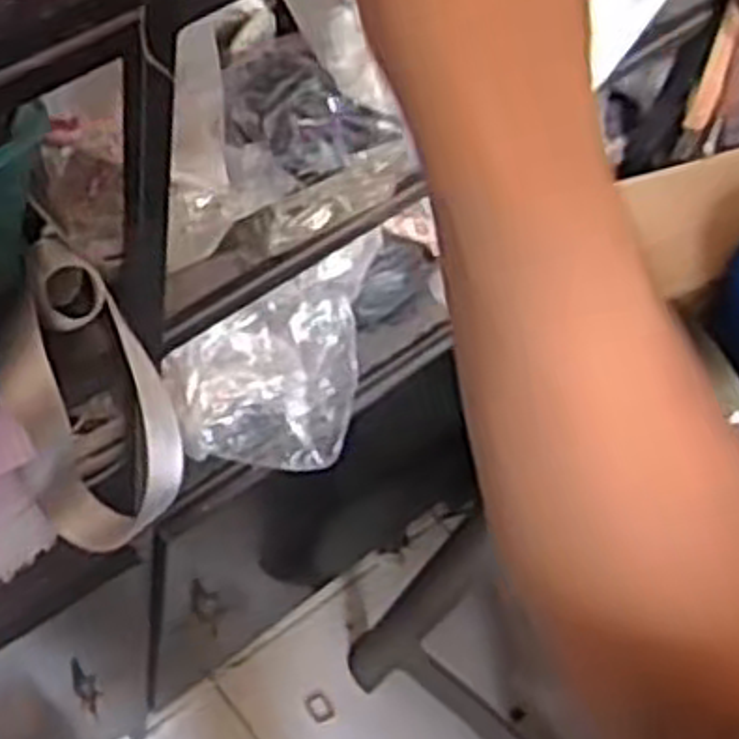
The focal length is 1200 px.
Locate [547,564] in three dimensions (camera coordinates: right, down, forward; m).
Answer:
(0.044, 0.050, 0.321)

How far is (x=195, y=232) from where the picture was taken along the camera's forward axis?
0.73 meters

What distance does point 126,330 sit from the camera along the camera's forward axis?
699 millimetres

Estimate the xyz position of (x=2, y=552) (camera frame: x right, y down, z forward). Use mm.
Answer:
(-228, 115, 716)

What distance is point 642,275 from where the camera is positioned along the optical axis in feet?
0.85

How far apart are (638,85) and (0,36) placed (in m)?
0.77

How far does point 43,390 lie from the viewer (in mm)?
675

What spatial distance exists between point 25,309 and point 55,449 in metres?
0.09

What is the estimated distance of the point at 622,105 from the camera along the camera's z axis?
1.17 metres

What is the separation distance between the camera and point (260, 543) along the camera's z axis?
156.9 centimetres

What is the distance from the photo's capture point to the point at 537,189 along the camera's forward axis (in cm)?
22.6

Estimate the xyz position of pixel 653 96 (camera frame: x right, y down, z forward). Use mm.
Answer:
(245, -243, 1126)

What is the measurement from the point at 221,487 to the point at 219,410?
7.8 cm

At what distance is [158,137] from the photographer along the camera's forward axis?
587mm

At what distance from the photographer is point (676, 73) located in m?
1.08
